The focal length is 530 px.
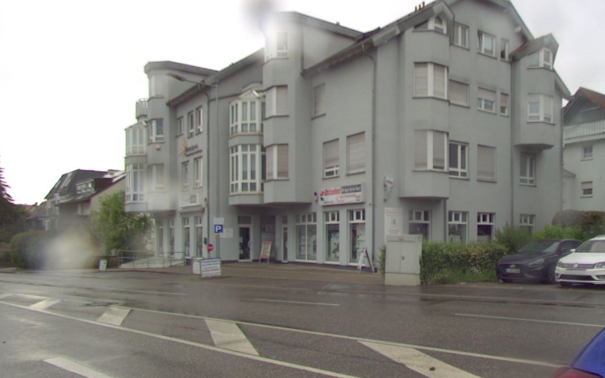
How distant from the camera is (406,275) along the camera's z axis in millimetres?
15882

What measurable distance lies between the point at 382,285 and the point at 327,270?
24.6 feet

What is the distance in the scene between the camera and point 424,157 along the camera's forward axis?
2195 cm

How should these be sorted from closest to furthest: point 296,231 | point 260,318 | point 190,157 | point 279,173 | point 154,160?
1. point 260,318
2. point 279,173
3. point 296,231
4. point 190,157
5. point 154,160

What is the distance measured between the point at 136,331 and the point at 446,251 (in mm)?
10498

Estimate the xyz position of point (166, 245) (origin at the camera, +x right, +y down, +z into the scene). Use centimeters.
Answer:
(-884, 365, 3587)

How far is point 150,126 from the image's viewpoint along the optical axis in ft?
116

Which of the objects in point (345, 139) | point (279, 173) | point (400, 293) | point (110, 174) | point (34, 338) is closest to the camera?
point (34, 338)

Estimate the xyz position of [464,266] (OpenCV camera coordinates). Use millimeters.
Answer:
(5507, 2558, 17362)

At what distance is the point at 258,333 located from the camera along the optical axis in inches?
1166

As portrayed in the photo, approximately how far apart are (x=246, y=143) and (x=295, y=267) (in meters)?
6.74

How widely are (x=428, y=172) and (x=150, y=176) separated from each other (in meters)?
20.0

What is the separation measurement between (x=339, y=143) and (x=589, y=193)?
25282 mm

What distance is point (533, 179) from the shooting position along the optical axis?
27523mm

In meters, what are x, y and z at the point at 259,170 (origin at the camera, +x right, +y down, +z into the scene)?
(-2.12, -0.91, 27.87)

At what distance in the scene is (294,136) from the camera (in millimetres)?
26124

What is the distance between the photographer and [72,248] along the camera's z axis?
4648 centimetres

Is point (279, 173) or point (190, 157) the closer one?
point (279, 173)

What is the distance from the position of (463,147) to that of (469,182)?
1.80m

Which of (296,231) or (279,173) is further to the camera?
(296,231)

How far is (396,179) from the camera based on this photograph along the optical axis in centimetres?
2237

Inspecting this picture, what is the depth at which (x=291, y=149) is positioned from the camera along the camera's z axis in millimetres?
26083
